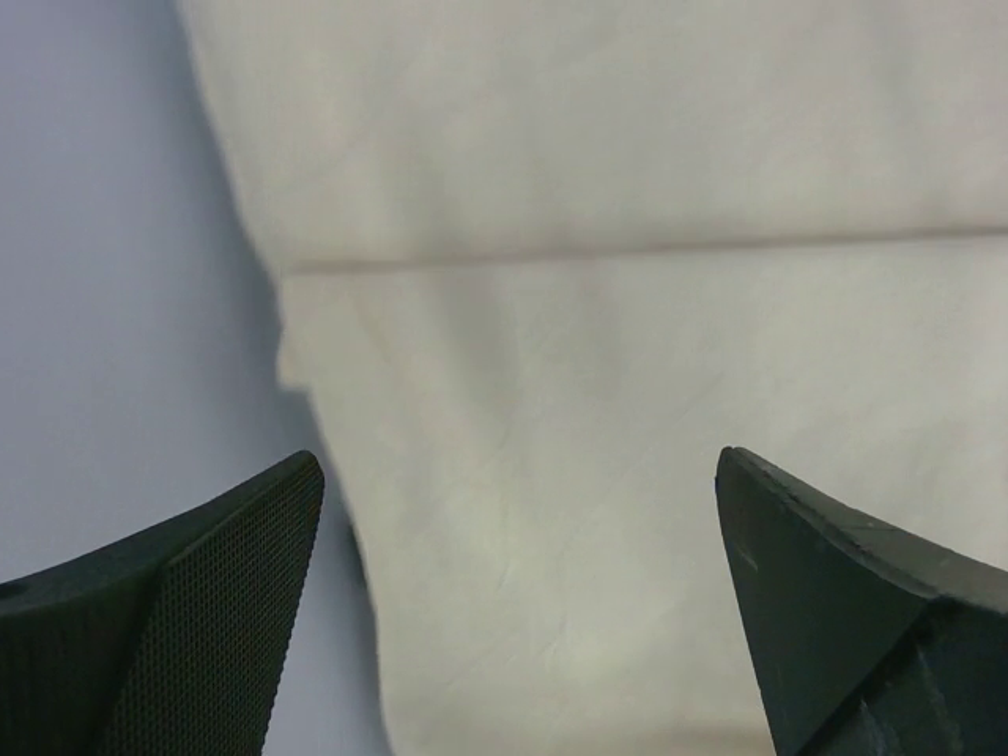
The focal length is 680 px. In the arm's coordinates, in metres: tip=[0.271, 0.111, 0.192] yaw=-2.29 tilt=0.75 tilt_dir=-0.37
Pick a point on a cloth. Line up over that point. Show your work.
Cloth: at (657, 232)
Spot straight below the gripper: (631, 358)
Gap right in the picture ≈ 0.010 m
Gap up in the picture ≈ 0.057 m
Picture right, in the arm's axes = (cos(yaw), sin(yaw)) = (cos(-2.29), sin(-2.29)) = (-0.659, -0.752)
Picture up, in the arm's axes = (-sin(yaw), cos(yaw)) = (0.752, -0.659)
Move = gap right × picture right + gap up × picture up = 0.010 × (-0.659, -0.752) + 0.057 × (0.752, -0.659) = (0.036, -0.045) m
Target = tip + move = (0.271, 0.111) + (0.036, -0.045) = (0.307, 0.066) m
Distance to move = √(0.036² + (-0.045)²) = 0.058 m
Lined up already (within 0.02 m)? 0.058 ≥ 0.02, so no
